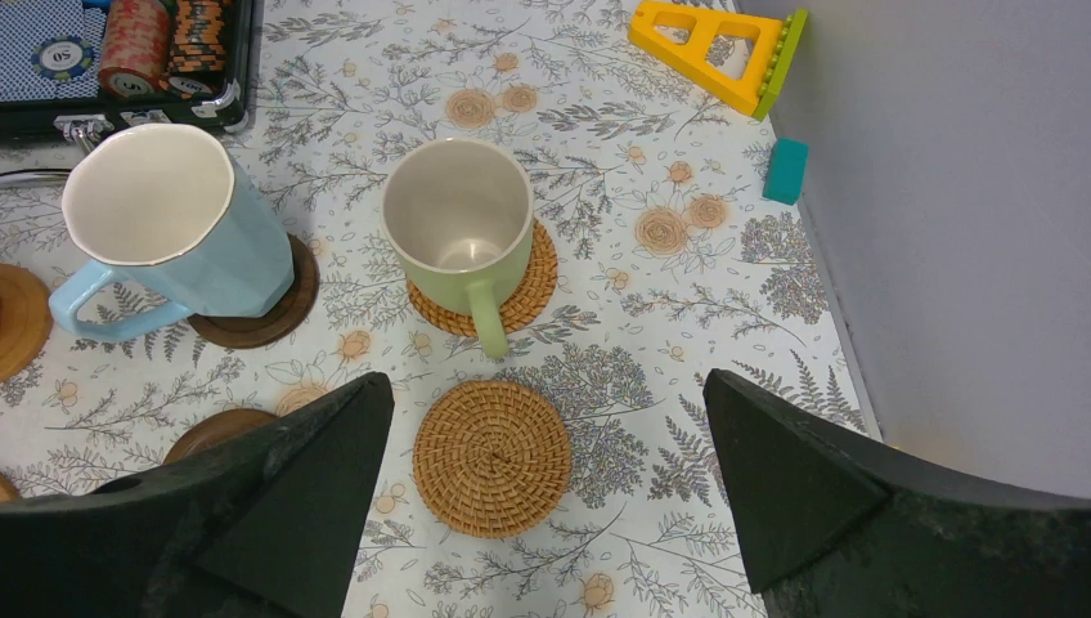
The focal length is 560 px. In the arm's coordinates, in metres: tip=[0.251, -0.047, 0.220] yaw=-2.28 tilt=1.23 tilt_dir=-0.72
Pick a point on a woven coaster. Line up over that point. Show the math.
Woven coaster: at (494, 447)
Where the gripper would land: (538, 462)
Offset right in the image: about -0.028 m
Offset up in the image: about 0.009 m
Image right, in the arm's axes = (cos(yaw), sin(yaw)) = (cos(-2.28), sin(-2.28)) = (-0.651, -0.759)
Image up, in the arm's axes = (-sin(yaw), cos(yaw)) = (0.759, -0.651)
Move = offset right * image right + offset up * image up = -0.028 * (-0.651, -0.759) + 0.009 * (0.759, -0.651) = (0.025, 0.015) m
Goal = tip + move = (0.251, -0.047) + (0.025, 0.015) = (0.276, -0.032) m
Distance to move = sqrt(0.025^2 + 0.015^2) = 0.029 m
Lined up before moving (within 0.02 m)? 0.029 >= 0.02, so no
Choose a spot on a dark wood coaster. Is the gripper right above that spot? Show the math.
Dark wood coaster: at (239, 334)
Where the gripper would land: (538, 462)
Offset right in the image: about -0.199 m
Offset up in the image: about 0.082 m
Image right, in the arm's axes = (cos(yaw), sin(yaw)) = (cos(-2.28), sin(-2.28)) = (-0.651, -0.759)
Image up, in the arm's axes = (-sin(yaw), cos(yaw)) = (0.759, -0.651)
Move = offset right * image right + offset up * image up = -0.199 * (-0.651, -0.759) + 0.082 * (0.759, -0.651) = (0.192, 0.098) m
Goal = tip + move = (0.251, -0.047) + (0.192, 0.098) = (0.443, 0.051) m
Distance to move = sqrt(0.192^2 + 0.098^2) = 0.216 m
Lined up (within 0.02 m)? 0.216 >= 0.02, so no
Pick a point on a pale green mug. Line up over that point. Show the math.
Pale green mug: at (456, 193)
Where the gripper would land: (538, 462)
Offset right in the image: about -0.051 m
Offset up in the image: about 0.150 m
Image right, in the arm's axes = (cos(yaw), sin(yaw)) = (cos(-2.28), sin(-2.28)) = (-0.651, -0.759)
Image up, in the arm's axes = (-sin(yaw), cos(yaw)) = (0.759, -0.651)
Move = offset right * image right + offset up * image up = -0.051 * (-0.651, -0.759) + 0.150 * (0.759, -0.651) = (0.147, -0.059) m
Goal = tip + move = (0.251, -0.047) + (0.147, -0.059) = (0.398, -0.106) m
Distance to move = sqrt(0.147^2 + (-0.059)^2) = 0.158 m
Lined up before moving (within 0.02 m)? 0.158 >= 0.02, so no
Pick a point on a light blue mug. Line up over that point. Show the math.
Light blue mug: at (175, 228)
Where the gripper would land: (538, 462)
Offset right in the image: about -0.204 m
Offset up in the image: about 0.118 m
Image right, in the arm's axes = (cos(yaw), sin(yaw)) = (cos(-2.28), sin(-2.28)) = (-0.651, -0.759)
Image up, in the arm's axes = (-sin(yaw), cos(yaw)) = (0.759, -0.651)
Move = offset right * image right + offset up * image up = -0.204 * (-0.651, -0.759) + 0.118 * (0.759, -0.651) = (0.222, 0.078) m
Goal = tip + move = (0.251, -0.047) + (0.222, 0.078) = (0.473, 0.031) m
Distance to move = sqrt(0.222^2 + 0.078^2) = 0.235 m
Lined up before moving (within 0.02 m)? 0.235 >= 0.02, so no
